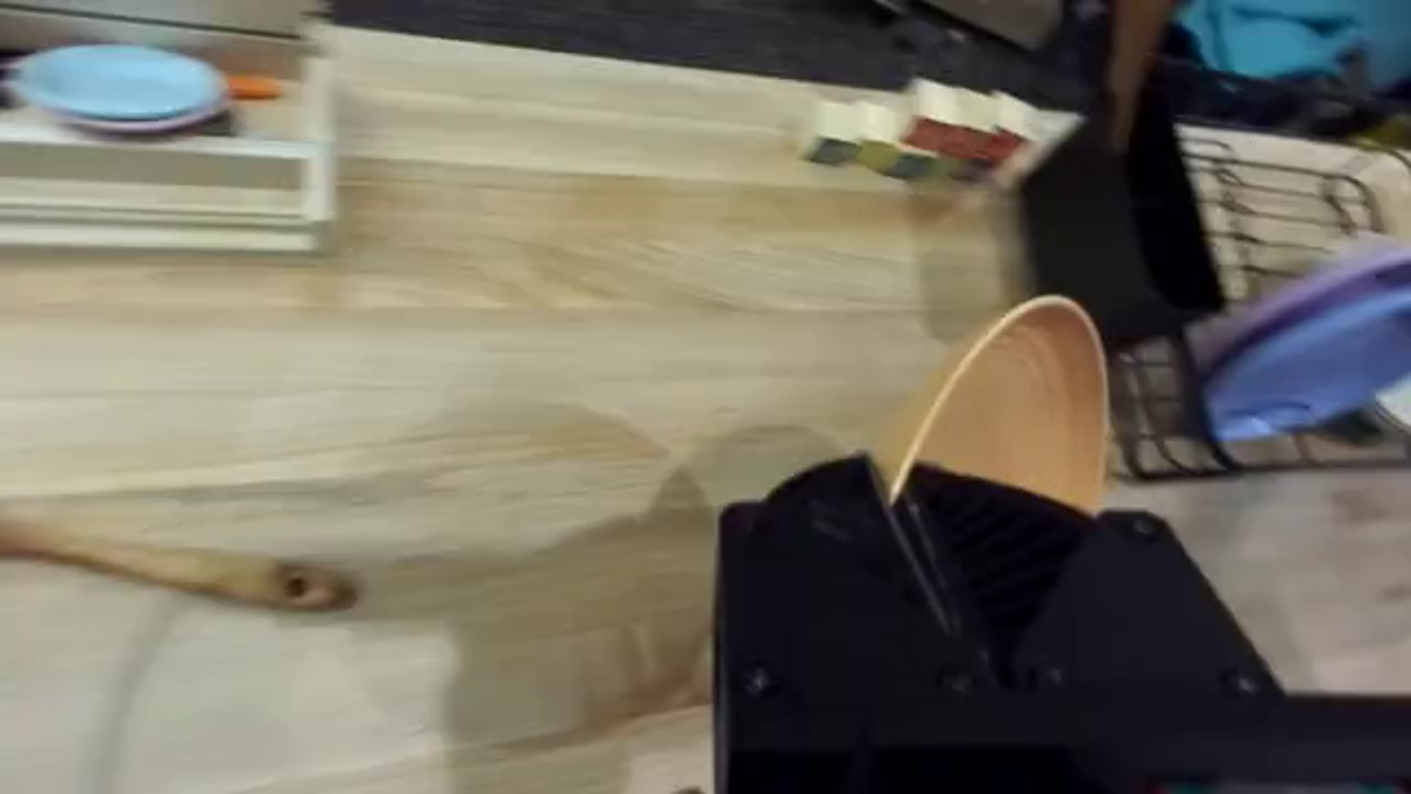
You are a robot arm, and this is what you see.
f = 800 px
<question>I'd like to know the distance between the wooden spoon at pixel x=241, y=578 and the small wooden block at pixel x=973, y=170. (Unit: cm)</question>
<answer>52.7 cm</answer>
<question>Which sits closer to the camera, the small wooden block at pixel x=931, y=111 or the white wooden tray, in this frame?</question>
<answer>The white wooden tray</answer>
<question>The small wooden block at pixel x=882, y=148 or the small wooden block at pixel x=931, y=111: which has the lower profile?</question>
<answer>The small wooden block at pixel x=882, y=148</answer>
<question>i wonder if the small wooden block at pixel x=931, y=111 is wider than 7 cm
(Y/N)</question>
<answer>N</answer>
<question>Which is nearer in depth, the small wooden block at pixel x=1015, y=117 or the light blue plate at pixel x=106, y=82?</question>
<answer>The light blue plate</answer>
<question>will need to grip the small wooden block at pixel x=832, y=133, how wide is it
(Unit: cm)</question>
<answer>3.7 cm</answer>
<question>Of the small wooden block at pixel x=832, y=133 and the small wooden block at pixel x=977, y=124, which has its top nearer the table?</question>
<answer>The small wooden block at pixel x=832, y=133</answer>
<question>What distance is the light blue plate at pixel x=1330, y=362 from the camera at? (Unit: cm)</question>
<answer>56.2 cm</answer>
